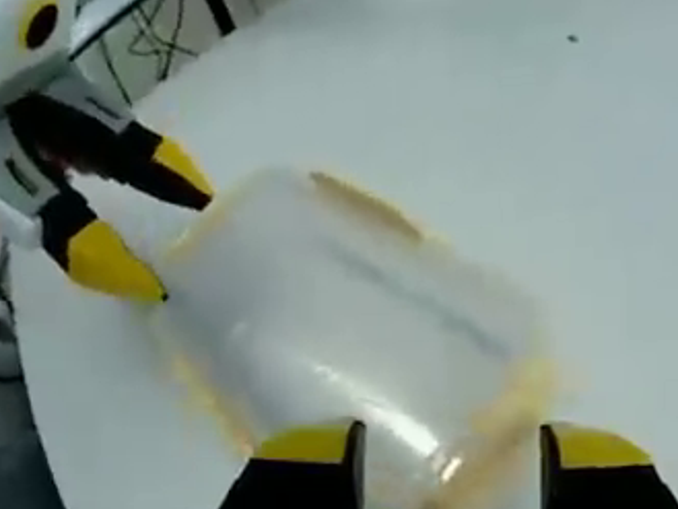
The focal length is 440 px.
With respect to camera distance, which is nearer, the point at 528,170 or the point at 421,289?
the point at 421,289

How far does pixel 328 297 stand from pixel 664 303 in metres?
0.19

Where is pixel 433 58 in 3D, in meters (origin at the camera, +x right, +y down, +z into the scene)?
(0.082, -0.184, 0.373)

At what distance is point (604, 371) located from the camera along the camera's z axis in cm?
17.2

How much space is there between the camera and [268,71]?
466mm

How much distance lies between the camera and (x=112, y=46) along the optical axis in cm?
82.7

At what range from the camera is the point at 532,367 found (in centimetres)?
18.9

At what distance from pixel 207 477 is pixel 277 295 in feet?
0.39

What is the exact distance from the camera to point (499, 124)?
0.957ft

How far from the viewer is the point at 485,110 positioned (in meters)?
0.31

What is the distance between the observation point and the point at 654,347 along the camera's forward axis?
167mm

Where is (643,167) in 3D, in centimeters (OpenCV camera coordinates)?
(19.3, -5.6, 22.6)

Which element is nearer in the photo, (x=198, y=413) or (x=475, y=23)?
(x=198, y=413)

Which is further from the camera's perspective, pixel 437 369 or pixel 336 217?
pixel 336 217

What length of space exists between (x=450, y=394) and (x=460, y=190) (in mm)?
132

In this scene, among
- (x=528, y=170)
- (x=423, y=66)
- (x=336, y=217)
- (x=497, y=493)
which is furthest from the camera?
(x=423, y=66)

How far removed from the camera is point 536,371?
186 millimetres

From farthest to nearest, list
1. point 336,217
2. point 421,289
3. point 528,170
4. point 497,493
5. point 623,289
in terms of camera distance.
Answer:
1. point 336,217
2. point 528,170
3. point 421,289
4. point 623,289
5. point 497,493

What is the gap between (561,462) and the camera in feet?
0.27

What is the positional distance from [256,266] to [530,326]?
177 mm

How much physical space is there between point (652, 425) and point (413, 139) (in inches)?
9.74

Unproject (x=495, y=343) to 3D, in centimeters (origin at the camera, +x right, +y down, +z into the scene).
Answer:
(7.6, 4.5, 20.3)

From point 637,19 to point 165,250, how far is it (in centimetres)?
50.6
